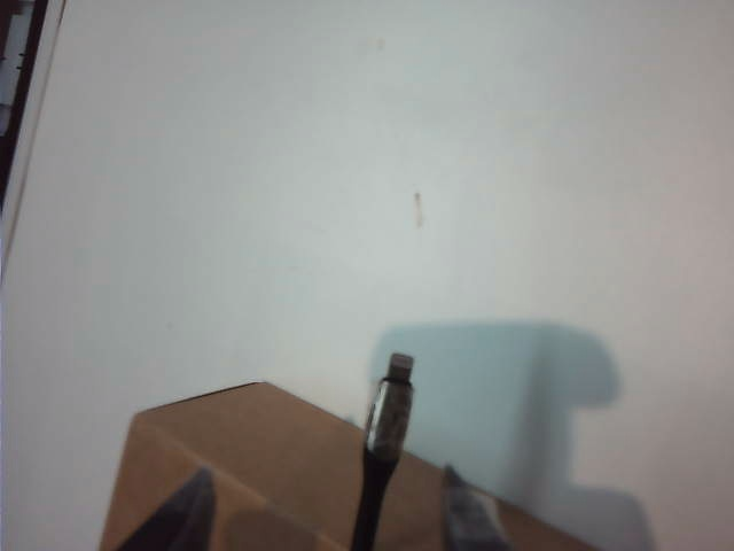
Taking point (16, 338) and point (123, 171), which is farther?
point (16, 338)

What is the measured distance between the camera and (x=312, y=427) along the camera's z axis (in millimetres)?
195

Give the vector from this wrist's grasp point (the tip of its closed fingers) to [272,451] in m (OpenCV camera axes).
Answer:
(-0.025, 0.019, 0.074)

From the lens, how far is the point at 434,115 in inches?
7.91

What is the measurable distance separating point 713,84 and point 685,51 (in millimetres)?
14

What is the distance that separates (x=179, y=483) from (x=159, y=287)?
0.415 feet

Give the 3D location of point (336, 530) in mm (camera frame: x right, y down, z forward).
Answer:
(-11, 67, 139)

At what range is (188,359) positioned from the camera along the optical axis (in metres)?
0.25

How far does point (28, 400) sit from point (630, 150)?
33.2cm

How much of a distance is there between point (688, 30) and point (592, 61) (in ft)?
0.10

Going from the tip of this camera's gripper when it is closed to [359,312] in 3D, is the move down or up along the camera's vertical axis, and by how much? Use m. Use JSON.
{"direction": "up", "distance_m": 0.023}

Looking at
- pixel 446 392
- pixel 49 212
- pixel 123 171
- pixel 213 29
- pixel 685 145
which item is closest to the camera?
pixel 685 145

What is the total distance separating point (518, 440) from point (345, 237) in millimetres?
102

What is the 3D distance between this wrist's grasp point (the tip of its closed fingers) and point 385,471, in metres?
0.04

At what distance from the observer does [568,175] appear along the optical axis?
17.8cm

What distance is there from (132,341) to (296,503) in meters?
0.16

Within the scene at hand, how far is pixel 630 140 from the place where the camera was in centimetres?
17.0

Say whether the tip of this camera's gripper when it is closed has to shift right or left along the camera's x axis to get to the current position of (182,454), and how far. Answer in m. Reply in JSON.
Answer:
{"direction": "left", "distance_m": 0.050}

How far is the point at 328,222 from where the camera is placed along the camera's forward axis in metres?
0.22

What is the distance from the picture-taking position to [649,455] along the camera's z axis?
16.3 centimetres

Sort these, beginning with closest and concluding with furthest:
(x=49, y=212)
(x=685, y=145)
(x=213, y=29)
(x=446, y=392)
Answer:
(x=685, y=145)
(x=446, y=392)
(x=213, y=29)
(x=49, y=212)

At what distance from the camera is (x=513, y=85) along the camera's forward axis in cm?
18.8

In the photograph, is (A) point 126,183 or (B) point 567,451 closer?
(B) point 567,451

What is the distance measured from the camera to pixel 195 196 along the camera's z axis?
0.25 m

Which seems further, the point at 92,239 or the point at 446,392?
the point at 92,239

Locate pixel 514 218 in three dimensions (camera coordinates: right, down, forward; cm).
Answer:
(4.9, -2.1, 18.5)

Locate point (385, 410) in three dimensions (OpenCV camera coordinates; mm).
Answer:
(2, 34, 132)
